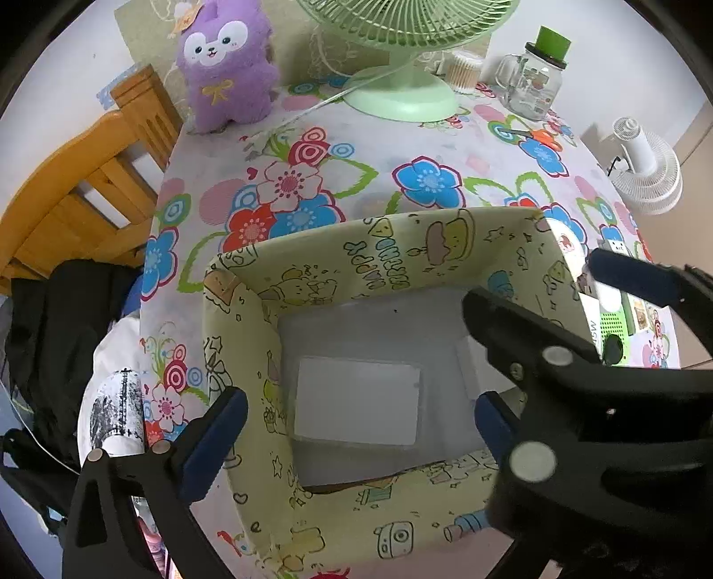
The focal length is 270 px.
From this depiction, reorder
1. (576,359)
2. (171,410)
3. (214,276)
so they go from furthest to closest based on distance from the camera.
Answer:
(171,410) > (214,276) > (576,359)

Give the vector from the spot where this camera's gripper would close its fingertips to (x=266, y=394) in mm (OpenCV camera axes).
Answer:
(-54, 14, 18)

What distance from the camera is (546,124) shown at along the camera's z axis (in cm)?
31.9

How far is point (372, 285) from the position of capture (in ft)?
0.575

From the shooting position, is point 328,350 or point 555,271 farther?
point 328,350

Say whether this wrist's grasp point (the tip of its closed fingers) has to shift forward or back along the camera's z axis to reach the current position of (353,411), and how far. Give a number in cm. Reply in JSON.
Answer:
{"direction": "forward", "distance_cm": 2.6}

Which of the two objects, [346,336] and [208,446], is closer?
[208,446]

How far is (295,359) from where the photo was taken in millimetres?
194

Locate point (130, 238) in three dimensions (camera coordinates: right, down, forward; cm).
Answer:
(-56.5, -18.1, 48.4)

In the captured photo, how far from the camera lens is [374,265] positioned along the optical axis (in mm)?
154

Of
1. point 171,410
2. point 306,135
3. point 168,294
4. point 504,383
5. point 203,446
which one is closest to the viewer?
point 203,446

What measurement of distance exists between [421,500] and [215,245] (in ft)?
0.872

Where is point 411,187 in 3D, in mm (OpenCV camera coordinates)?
(53, -126, 255)

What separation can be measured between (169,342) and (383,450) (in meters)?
0.207

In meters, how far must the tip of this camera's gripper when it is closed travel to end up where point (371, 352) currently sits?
0.069

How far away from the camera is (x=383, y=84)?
286 millimetres

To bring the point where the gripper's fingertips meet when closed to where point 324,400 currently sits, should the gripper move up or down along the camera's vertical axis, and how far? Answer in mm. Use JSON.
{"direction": "down", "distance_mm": 20}

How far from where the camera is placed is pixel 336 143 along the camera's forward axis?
0.276 meters

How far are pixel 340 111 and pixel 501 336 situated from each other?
36.5 cm

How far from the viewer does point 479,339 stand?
0.287ft

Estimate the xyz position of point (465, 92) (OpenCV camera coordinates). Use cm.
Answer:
(18.1, -37.0, 32.7)

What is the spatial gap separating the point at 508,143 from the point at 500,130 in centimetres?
3.2

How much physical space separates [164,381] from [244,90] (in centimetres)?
35.3

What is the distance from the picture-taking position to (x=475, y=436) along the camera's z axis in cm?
18.0

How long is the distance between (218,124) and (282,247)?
329 mm

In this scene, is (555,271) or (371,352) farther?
(371,352)

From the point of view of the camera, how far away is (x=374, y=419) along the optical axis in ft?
0.508
